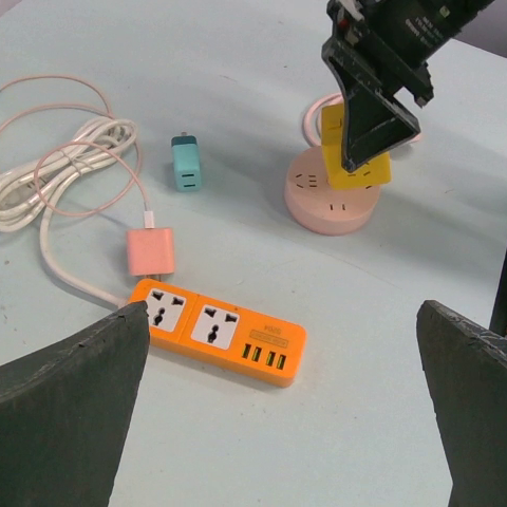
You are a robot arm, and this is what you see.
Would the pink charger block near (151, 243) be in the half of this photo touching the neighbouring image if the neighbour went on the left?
Yes.

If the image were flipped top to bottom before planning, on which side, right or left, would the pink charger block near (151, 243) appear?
Left.

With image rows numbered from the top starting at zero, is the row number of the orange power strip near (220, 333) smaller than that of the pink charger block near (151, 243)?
No.

